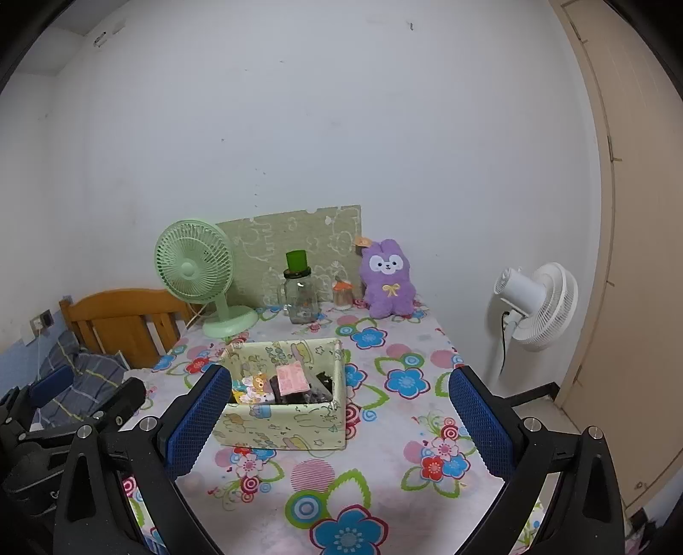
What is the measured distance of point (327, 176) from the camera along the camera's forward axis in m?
0.693

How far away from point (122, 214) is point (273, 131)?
0.634 m

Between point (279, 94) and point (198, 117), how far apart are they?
0.870 ft

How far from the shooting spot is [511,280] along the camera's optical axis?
635 millimetres

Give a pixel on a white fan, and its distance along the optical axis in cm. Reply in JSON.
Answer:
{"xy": [538, 303], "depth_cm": 61.7}

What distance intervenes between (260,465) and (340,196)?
67.3cm

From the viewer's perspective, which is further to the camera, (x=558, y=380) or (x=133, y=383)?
(x=558, y=380)

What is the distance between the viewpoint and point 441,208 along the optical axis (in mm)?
725

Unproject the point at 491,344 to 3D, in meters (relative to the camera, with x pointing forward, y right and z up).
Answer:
(0.905, 0.599, -0.206)

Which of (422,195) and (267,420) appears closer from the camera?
(267,420)

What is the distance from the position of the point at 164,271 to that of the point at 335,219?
0.495 metres

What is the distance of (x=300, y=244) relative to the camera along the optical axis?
0.766m

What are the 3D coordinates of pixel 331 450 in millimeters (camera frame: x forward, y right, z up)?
(322, -11, -221)

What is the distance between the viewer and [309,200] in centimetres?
71.9

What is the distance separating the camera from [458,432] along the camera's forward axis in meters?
0.318

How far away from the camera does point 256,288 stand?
0.811 metres

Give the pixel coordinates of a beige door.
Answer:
(640, 256)

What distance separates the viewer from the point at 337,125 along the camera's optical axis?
25.02 inches

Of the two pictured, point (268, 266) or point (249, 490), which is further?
point (268, 266)
